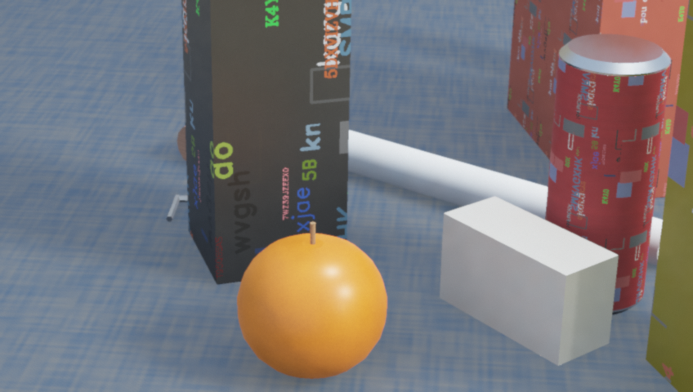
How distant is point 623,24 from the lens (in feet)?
2.616

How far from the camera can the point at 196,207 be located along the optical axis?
76.4cm

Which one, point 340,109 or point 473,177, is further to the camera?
point 473,177

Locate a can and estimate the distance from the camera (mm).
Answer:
(609, 149), 672 mm

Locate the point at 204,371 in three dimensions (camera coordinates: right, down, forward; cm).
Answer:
(-6.6, 8.2, 65.8)

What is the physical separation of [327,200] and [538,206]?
0.419ft

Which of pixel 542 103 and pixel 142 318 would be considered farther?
pixel 542 103

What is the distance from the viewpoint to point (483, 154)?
35.67 inches

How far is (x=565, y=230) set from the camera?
693 mm

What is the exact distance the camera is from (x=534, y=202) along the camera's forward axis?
79.0cm

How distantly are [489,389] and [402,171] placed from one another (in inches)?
8.60

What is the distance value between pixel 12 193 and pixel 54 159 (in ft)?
0.178

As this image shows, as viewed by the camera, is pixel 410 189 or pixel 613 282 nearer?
pixel 613 282

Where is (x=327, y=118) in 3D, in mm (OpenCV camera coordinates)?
(-10, -39, 718)

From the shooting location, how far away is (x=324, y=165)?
2.389 feet

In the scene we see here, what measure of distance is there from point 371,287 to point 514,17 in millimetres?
371

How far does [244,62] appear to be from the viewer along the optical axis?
692 mm

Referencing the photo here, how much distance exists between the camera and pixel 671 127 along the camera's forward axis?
0.830 m
